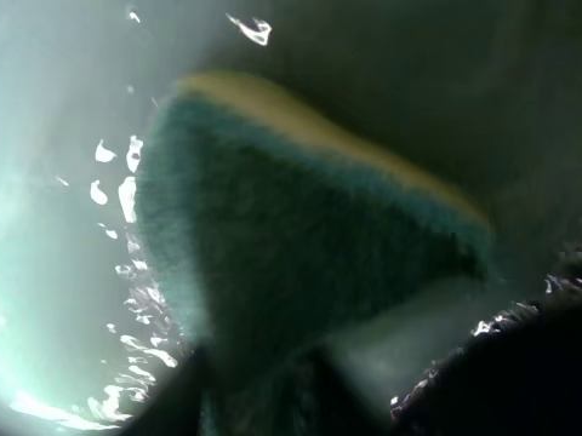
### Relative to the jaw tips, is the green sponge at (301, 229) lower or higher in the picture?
Higher.

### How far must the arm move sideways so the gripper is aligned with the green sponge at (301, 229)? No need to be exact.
Right by 1 cm.

